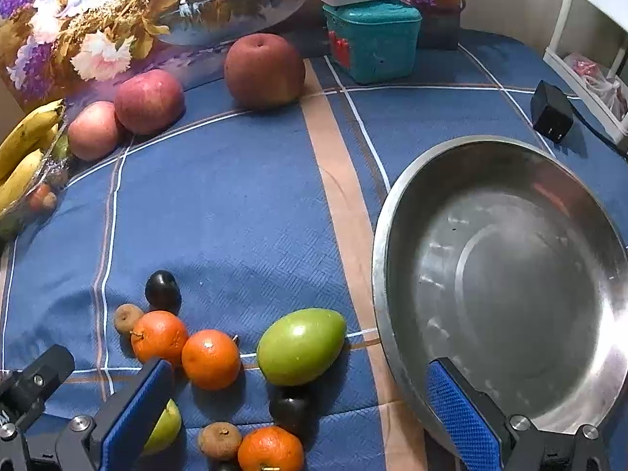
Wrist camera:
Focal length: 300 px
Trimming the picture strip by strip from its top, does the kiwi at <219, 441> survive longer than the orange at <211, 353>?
Yes.
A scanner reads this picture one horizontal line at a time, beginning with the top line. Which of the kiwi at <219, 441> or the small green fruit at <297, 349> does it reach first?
The small green fruit.
